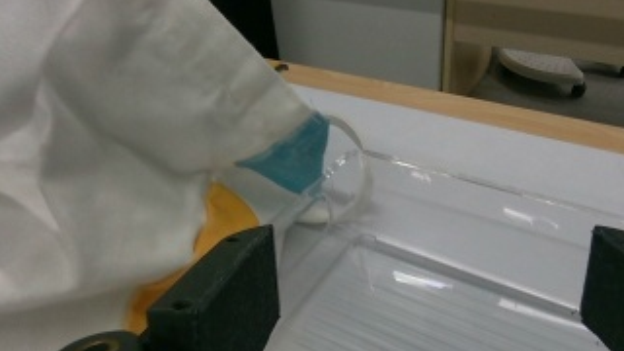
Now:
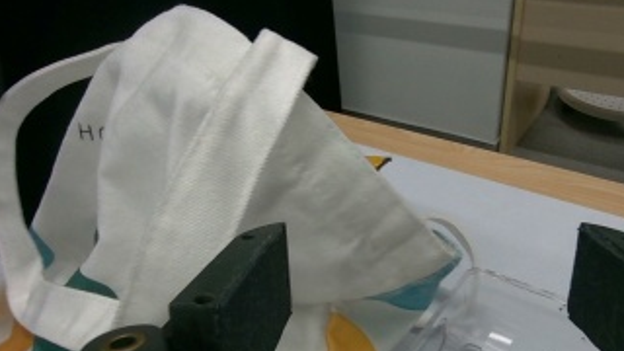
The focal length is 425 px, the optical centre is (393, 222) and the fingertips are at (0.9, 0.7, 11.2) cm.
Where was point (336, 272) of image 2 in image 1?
[202, 126]
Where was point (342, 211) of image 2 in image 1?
[198, 60]
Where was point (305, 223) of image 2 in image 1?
[161, 71]
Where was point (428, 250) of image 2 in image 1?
[286, 102]
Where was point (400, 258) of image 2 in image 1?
[262, 112]
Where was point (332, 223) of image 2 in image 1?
[191, 73]
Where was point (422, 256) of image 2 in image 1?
[281, 108]
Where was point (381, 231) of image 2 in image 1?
[238, 81]
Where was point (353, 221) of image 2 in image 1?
[211, 71]
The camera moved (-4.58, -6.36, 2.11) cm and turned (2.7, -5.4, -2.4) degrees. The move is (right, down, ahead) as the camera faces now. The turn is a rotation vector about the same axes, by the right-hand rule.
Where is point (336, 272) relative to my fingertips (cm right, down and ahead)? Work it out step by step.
Same point in image 1: (202, 126)
Lens distortion: small
Corrected for the turn = (202, 126) rotated by (-2.7, 5.4, 2.4) degrees = (253, 143)
Parallax in y = 143 - 272 = -129 px
Pixels from centre = 143 - 222 = -79 px
Depth = (focal length * move down - pixels from centre * move ahead) / parallax = (425 * (-6.36) - (-79) * 2.11) / (-129) = (-2703 - (-166.69)) / (-129) = -2536.31 / (-129) = 19.7 cm
Right of the camera = (x - centre x) * depth / focal length = (336 - 393) * 19.7 / 425 = -2.6 cm
Down from the camera = (y - centre y) * depth / focal length = (272 - 222) * 19.7 / 425 = 2.3 cm
From the fingertips = (right, down, depth) - fingertips = (-2.6, 2.3, 19.7) - (0.9, 0.7, 11.2) = (-3.5, 1.6, 8.5) cm
Is that point where the fingertips would close? no
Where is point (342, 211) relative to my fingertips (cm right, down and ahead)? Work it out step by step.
Same point in image 1: (198, 60)
Lens distortion: small
Corrected for the turn = (198, 60) rotated by (-2.7, 5.4, 2.4) degrees = (253, 81)
Parallax in y = 81 - 211 = -130 px
Pixels from centre = 81 - 222 = -141 px
Depth = (focal length * move down - pixels from centre * move ahead) / parallax = (425 * (-6.36) - (-141) * 2.11) / (-130) = (-2703 - (-297.51)) / (-130) = -2405.49 / (-130) = 18.5 cm
Right of the camera = (x - centre x) * depth / focal length = (342 - 393) * 18.5 / 425 = -2.2 cm
Down from the camera = (y - centre y) * depth / focal length = (211 - 222) * 18.5 / 425 = -0.5 cm
From the fingertips = (right, down, depth) - fingertips = (-2.2, -0.5, 18.5) - (0.9, 0.7, 11.2) = (-3.1, -1.2, 7.3) cm
Is that point where the fingertips would close? no
